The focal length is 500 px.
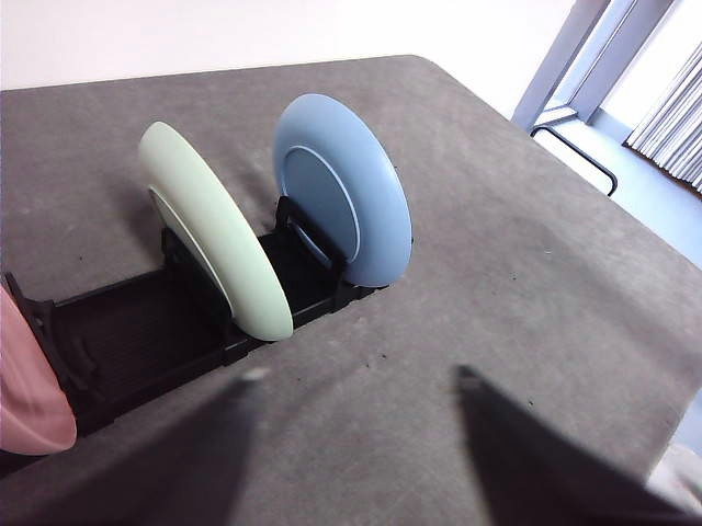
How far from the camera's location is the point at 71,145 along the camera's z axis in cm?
57.7

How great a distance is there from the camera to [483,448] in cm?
10.2

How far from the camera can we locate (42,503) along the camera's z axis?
0.338 meters

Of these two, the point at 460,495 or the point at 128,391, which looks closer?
the point at 128,391

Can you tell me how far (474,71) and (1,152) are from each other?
1.130 m

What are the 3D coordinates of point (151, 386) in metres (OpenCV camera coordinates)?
(-0.165, 0.098, 0.398)

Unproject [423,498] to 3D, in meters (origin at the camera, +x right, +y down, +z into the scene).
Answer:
(0.054, 0.197, 0.418)

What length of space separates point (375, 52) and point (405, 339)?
702mm

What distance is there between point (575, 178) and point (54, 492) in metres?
0.905

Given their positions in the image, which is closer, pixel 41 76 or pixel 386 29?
pixel 41 76

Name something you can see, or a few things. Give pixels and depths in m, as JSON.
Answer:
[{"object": "green plate", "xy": [215, 243], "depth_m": 0.325}, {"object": "blue plate", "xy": [342, 189], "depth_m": 0.411}, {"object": "pink plate", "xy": [31, 384], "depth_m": 0.332}]

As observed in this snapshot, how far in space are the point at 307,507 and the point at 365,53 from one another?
87.0 cm

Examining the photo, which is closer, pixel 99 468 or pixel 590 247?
pixel 99 468

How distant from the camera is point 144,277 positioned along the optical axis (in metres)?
0.464

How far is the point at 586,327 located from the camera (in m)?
0.649

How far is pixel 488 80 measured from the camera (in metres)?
1.426

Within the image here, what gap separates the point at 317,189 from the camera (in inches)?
17.92

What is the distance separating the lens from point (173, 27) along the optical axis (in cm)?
69.6
